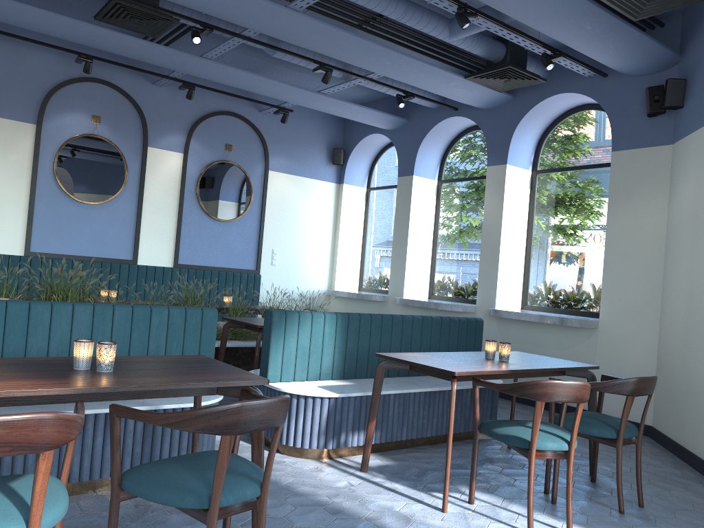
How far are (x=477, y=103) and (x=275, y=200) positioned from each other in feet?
11.0

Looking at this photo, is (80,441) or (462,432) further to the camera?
(462,432)

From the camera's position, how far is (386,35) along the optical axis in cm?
670

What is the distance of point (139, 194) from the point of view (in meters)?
7.81

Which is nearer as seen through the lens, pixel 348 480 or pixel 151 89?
pixel 348 480

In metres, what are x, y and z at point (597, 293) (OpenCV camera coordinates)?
(2.66, 0.32, 6.61)

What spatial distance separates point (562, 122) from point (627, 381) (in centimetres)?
440

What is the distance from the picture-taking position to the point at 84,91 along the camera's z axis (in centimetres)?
739

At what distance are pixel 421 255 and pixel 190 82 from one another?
3.79 metres

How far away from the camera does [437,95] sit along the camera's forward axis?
312 inches

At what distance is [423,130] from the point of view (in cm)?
827

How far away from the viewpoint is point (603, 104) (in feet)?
20.3

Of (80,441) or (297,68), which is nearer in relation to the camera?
(80,441)

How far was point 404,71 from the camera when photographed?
632 cm

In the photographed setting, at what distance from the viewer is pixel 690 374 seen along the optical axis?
4.82 m

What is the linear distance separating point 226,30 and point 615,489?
16.6 feet

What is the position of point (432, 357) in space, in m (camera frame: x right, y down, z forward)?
(0.51, 0.60, 3.92)

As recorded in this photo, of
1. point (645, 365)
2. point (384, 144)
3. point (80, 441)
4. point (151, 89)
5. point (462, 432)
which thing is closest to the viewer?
point (80, 441)

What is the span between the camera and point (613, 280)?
594cm

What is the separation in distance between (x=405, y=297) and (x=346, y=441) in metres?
4.39

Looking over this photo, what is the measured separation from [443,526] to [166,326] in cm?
197

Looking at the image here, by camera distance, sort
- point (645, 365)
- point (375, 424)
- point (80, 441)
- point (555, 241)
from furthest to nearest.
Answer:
point (555, 241)
point (645, 365)
point (375, 424)
point (80, 441)

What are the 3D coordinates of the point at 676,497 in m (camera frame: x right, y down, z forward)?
(2.07, 1.48, 3.88)
